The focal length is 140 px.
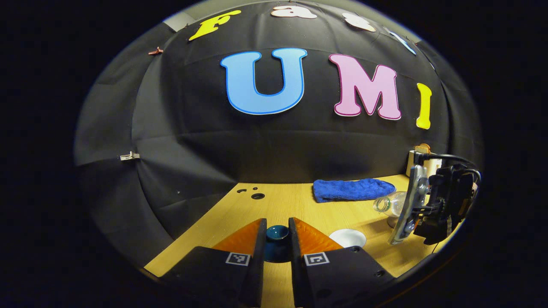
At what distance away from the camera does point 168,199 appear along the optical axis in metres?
0.470

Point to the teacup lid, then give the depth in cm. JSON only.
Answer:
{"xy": [276, 234], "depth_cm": 11.6}

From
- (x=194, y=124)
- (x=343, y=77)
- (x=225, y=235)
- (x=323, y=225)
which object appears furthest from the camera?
(x=194, y=124)

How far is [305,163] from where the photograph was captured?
56.6 cm

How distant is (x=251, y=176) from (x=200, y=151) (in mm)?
273

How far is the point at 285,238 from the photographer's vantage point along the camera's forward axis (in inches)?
4.36

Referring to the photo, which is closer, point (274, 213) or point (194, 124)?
point (274, 213)

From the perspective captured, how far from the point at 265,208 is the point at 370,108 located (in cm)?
59.5

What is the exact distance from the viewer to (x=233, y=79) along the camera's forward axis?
43.5cm

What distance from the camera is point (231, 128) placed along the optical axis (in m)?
0.522

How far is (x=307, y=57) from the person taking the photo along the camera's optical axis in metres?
0.392

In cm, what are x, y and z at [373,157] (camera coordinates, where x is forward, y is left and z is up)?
(50.4, -45.3, -0.3)

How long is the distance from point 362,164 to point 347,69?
46.5 cm

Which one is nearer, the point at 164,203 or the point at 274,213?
the point at 274,213

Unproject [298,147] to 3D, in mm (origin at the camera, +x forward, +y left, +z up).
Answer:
(536, -97, 42)

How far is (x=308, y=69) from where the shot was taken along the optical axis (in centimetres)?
41.1

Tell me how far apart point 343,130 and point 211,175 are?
2.089 feet

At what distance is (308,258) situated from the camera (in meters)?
0.062
